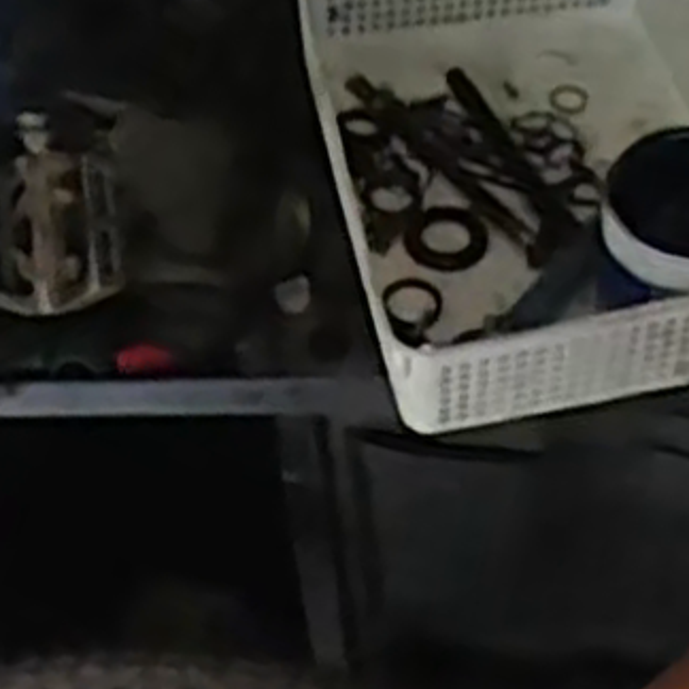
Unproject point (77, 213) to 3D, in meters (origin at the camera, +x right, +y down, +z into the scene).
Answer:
(-0.151, -0.074, 0.855)

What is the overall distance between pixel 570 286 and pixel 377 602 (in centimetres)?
26.3

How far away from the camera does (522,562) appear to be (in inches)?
37.85

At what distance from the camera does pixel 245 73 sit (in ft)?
3.385

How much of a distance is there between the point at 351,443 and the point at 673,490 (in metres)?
0.194

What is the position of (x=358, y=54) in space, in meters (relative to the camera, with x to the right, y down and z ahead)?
(0.009, -0.192, 0.986)

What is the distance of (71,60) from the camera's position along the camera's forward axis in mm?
1030

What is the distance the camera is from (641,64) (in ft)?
3.443

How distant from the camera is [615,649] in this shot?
100.3 cm

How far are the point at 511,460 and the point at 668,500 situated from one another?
0.327ft

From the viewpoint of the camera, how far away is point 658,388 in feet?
2.670

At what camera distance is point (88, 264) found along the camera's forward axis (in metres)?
0.849

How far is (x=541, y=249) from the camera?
0.885 m

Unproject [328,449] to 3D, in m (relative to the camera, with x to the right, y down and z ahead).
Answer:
(-0.010, 0.064, 0.925)

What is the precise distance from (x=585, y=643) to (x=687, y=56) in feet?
1.360

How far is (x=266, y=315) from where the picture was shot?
91.0 cm
